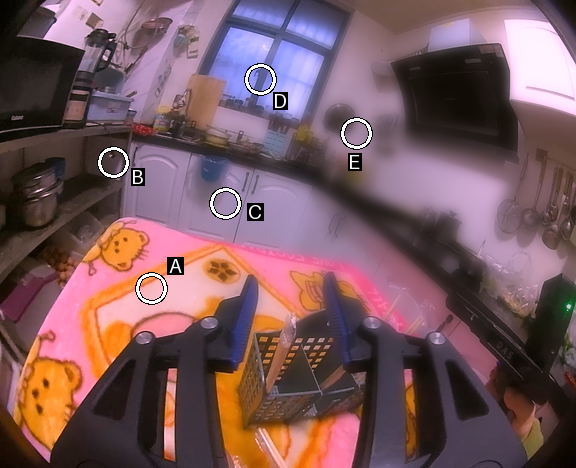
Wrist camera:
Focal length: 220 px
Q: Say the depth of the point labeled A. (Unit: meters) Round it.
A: About 0.3 meters
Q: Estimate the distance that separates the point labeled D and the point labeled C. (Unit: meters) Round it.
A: About 1.2 meters
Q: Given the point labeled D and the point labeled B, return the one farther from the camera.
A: The point labeled D
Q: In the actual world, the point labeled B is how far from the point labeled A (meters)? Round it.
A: About 1.2 meters
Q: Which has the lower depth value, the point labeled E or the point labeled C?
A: The point labeled C
